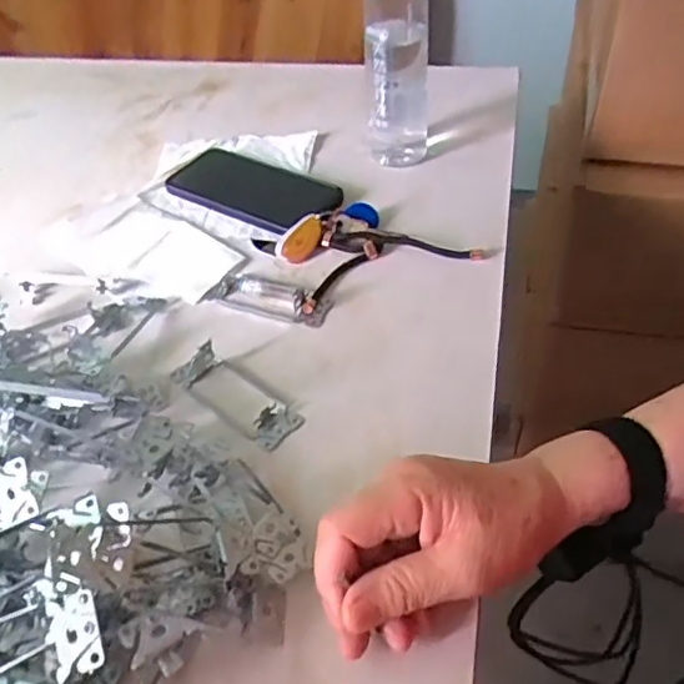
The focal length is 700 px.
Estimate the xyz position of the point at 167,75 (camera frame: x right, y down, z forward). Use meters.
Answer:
(-0.207, -0.317, 0.830)

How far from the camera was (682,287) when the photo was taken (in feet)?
2.682

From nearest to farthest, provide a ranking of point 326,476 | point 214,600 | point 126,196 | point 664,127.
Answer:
1. point 214,600
2. point 326,476
3. point 126,196
4. point 664,127

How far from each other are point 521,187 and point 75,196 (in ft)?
3.866

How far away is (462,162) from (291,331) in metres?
0.270

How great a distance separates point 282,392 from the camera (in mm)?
480

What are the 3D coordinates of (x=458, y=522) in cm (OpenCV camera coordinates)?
(5.7, 8.8, 33.9)

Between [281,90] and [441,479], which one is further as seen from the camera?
[281,90]

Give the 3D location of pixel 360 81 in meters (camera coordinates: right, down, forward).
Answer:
(0.018, -0.261, 0.700)

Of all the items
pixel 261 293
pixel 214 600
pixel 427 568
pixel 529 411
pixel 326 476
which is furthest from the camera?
pixel 529 411

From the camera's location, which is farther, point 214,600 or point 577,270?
point 577,270

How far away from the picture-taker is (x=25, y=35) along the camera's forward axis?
137.3cm

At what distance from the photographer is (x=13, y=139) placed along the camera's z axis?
75.5 cm

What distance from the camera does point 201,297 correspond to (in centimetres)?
56.7

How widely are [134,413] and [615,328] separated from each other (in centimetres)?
64.9

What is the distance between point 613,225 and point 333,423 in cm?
44.7

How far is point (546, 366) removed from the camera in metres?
0.931

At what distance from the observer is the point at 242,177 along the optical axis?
0.664 meters

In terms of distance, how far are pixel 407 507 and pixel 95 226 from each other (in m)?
0.402

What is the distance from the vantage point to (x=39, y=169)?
0.722 metres

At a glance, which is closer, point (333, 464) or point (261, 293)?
point (333, 464)

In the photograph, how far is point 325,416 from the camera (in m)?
0.466

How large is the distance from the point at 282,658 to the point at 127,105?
0.653 metres
